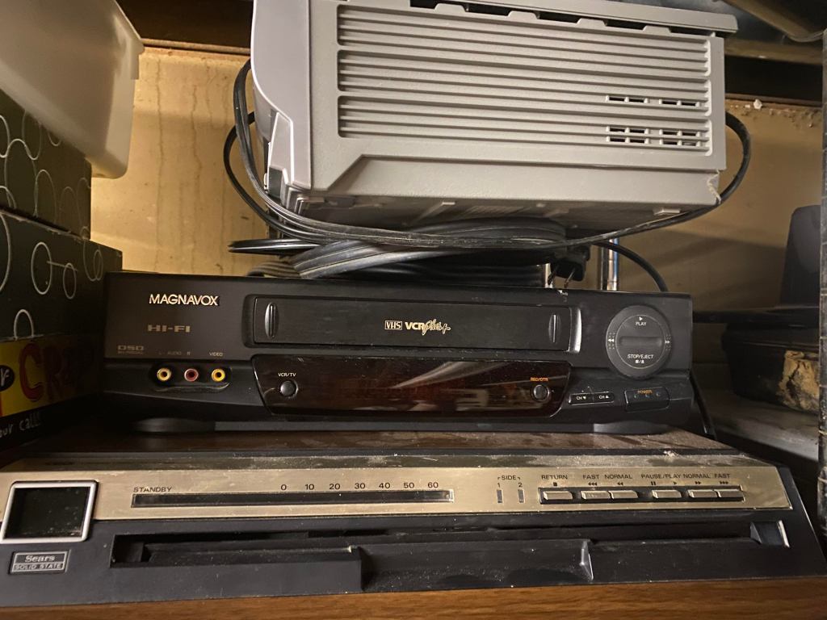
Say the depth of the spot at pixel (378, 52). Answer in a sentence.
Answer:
It's about 42.8 centimeters away.
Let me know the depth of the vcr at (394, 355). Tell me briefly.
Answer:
Looks like 48.9 centimeters.
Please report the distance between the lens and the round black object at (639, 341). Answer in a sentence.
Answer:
I'd estimate 50.8 centimeters.
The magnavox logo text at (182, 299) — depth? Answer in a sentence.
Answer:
I'd say 47.0 centimeters.
